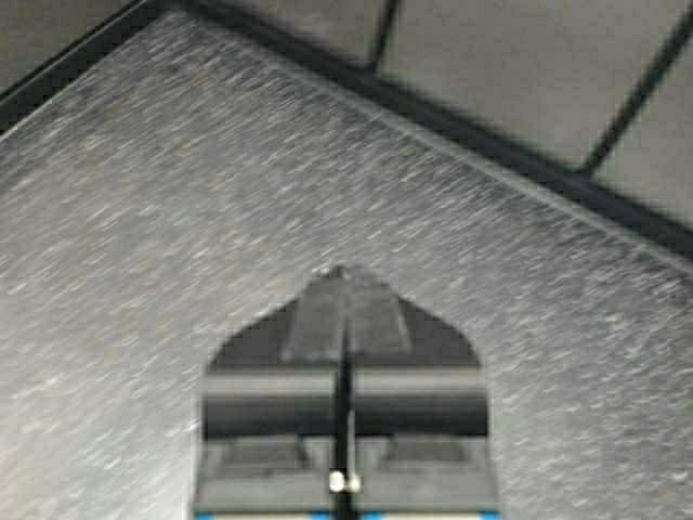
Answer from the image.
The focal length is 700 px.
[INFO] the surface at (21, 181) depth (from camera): 3.8 ft
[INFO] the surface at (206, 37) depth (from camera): 4.8 ft
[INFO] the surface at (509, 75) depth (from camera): 4.1 ft
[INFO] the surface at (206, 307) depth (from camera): 3.6 ft
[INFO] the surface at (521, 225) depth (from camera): 4.5 ft
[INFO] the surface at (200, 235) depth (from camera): 3.8 ft
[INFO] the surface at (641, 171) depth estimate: 4.2 ft
